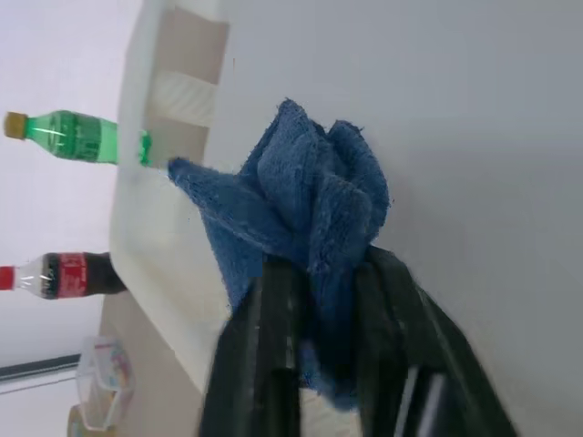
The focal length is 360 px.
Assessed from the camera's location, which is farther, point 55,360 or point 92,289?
point 55,360

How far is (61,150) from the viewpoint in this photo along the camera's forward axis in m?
0.43

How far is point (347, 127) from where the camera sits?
105mm

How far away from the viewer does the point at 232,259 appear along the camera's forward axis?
0.10 meters

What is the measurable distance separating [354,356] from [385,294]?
0.01 metres

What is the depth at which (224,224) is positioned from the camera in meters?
0.09

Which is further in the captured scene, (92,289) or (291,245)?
(92,289)

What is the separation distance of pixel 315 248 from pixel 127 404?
22.96 inches

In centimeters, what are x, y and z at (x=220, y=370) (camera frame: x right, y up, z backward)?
(-1.2, -2.7, -6.3)

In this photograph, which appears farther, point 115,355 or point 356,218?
point 115,355

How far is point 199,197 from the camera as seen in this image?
9.1 centimetres

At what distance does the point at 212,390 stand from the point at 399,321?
0.04 m

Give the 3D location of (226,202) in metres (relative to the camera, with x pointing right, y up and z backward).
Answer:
(-0.015, 0.004, -0.088)

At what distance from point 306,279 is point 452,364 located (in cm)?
3.1

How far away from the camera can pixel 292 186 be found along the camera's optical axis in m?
0.09

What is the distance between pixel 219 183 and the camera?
0.09 meters

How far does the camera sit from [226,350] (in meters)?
0.07

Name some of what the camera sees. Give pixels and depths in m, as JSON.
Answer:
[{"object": "blue sock", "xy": [301, 205], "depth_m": 0.084}]
